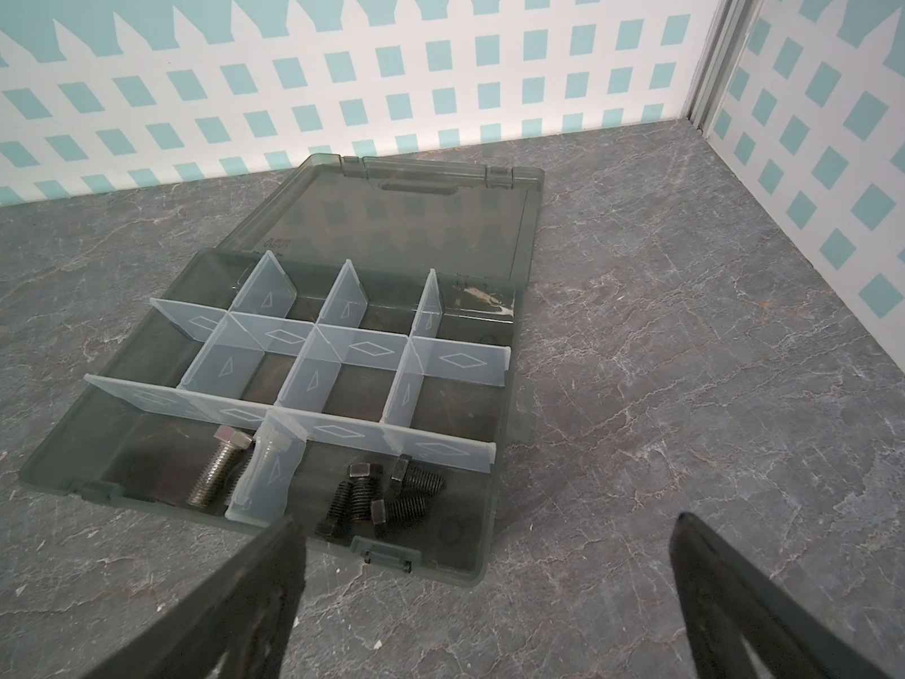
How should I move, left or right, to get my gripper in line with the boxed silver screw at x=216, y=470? left
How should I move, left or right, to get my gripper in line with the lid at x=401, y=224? left
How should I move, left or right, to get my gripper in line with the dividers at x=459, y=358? left
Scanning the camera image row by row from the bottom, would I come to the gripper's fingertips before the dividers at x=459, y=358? yes
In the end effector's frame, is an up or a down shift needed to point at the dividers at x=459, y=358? down
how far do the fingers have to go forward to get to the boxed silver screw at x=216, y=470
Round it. about 13 cm
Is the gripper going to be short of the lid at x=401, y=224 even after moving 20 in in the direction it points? no
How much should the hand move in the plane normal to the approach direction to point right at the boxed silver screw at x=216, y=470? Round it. left: 19 cm and down: 12 cm
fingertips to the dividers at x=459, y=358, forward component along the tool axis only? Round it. about 18 cm
